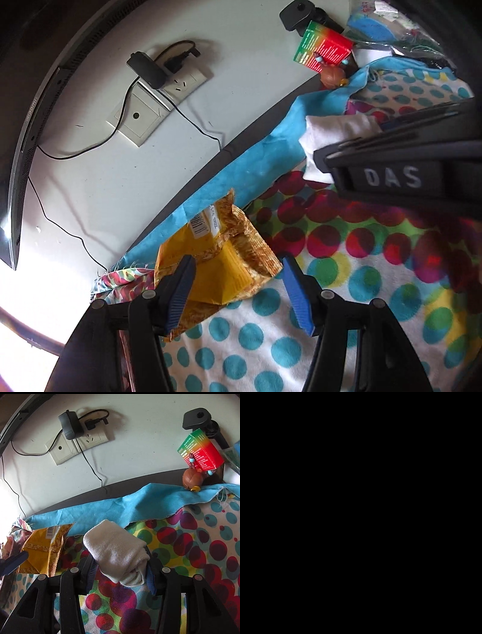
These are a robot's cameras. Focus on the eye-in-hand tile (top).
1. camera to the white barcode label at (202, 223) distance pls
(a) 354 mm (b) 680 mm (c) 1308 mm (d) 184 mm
(d)
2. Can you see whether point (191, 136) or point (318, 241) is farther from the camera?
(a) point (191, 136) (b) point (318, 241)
(a)
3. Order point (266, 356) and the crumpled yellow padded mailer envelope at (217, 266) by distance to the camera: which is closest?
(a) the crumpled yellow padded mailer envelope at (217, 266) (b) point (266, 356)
(b)
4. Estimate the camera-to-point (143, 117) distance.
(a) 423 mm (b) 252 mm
(b)
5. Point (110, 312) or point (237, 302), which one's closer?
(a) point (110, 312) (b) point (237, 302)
(a)
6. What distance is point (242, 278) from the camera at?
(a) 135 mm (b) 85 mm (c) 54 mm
(a)
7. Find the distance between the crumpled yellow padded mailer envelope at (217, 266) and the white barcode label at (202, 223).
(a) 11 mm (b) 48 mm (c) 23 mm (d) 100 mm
(b)
